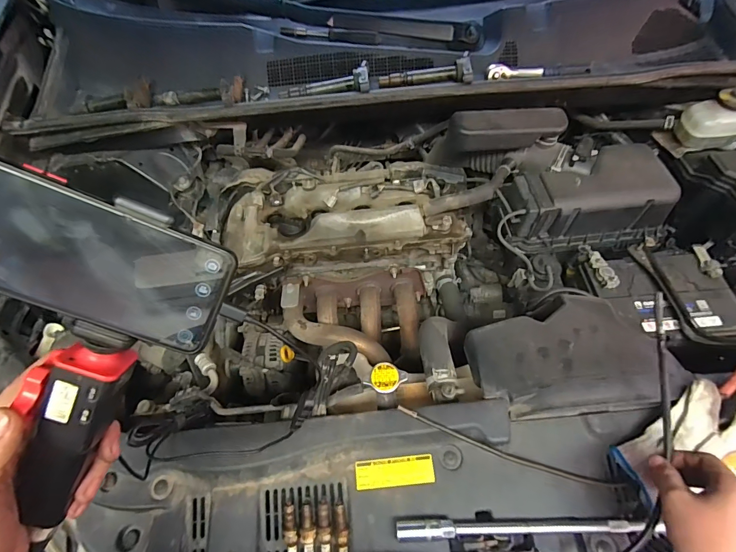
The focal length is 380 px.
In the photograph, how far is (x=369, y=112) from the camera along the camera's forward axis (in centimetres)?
114.5

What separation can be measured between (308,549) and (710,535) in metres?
0.39

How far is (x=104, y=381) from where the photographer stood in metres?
0.23

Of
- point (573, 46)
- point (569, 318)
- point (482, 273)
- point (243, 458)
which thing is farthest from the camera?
point (482, 273)

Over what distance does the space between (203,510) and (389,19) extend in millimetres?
879

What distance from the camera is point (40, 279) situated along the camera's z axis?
0.23 metres

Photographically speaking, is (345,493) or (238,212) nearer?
(345,493)

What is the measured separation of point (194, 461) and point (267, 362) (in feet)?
1.14

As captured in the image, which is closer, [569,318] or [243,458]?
[243,458]

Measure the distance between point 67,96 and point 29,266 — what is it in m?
0.81

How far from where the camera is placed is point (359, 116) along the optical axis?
114.7 cm

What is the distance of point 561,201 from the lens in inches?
29.14

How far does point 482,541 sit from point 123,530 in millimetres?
448

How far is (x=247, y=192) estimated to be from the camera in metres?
0.88

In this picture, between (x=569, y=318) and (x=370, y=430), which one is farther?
(x=569, y=318)

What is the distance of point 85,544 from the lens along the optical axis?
473mm

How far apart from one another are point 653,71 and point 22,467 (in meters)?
1.04

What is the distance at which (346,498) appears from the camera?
1.529 ft

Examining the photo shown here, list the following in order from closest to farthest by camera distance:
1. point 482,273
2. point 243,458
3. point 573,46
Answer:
1. point 243,458
2. point 573,46
3. point 482,273

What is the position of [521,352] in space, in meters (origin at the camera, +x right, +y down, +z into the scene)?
(0.211, 0.106, 0.523)

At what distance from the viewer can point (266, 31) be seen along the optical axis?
745mm

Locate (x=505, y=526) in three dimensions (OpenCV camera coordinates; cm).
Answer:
(16.1, 29.3, 44.4)

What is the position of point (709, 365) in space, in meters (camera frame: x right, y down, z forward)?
(0.573, 0.151, 0.638)
